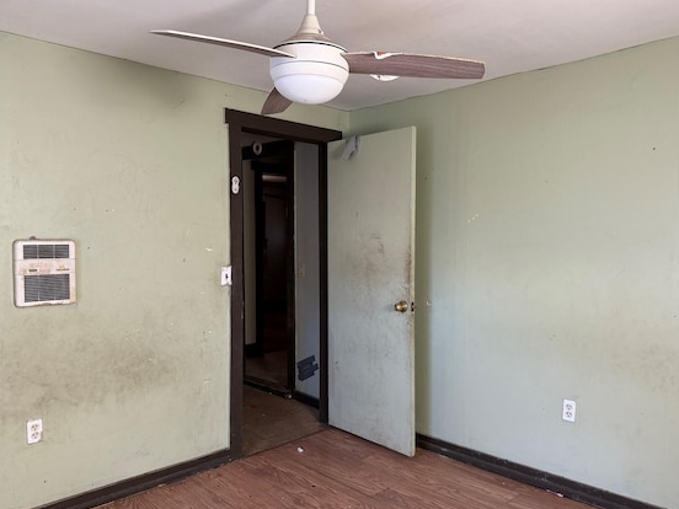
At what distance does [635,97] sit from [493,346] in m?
1.45

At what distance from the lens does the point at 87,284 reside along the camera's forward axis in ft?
8.21

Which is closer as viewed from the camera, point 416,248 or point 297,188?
point 416,248

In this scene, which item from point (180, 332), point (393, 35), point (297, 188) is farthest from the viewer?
point (297, 188)

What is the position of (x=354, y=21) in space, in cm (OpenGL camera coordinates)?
(6, 95, -212)

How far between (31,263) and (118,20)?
3.74ft

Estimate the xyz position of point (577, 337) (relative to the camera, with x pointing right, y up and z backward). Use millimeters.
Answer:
(1209, -423, -2646)

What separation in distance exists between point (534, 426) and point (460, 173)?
1.48 meters

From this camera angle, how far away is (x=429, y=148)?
3.25m

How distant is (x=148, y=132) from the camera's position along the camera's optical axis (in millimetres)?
2699

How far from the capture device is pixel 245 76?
288 centimetres

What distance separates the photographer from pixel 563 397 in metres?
2.70

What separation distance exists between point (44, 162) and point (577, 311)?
8.79ft

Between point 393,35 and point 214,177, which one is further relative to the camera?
point 214,177

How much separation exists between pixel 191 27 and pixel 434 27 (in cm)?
103

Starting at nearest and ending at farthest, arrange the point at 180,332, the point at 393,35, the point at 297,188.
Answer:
the point at 393,35
the point at 180,332
the point at 297,188

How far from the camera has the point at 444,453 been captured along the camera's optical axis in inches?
125

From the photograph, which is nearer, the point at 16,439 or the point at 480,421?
the point at 16,439

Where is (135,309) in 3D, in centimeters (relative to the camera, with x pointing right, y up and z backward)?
(-106, -29, -267)

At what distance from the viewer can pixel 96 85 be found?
2522mm

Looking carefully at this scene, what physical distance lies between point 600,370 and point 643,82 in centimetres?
138

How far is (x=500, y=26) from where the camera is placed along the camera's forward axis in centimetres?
220

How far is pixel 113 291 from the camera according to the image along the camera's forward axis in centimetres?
259
